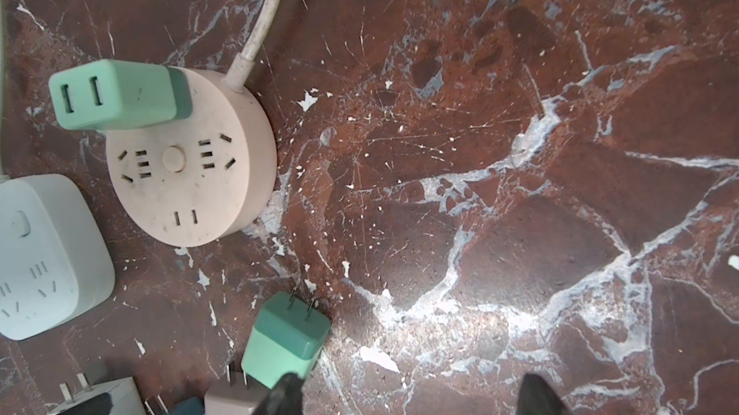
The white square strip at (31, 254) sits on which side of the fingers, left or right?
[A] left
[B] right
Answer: [A]
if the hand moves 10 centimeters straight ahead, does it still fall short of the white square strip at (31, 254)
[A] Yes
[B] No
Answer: [A]
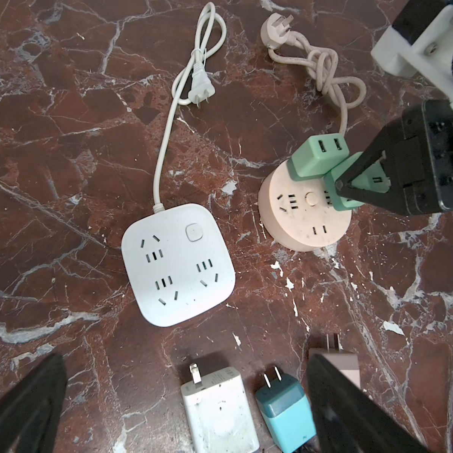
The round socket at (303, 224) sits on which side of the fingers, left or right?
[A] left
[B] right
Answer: [B]
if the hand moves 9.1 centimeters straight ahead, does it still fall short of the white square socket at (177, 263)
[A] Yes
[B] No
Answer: [A]
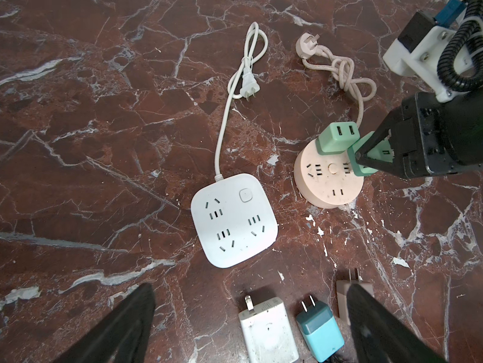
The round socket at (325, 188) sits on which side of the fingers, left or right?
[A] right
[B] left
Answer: [A]
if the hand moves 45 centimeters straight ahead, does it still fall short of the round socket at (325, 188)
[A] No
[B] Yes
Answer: [A]
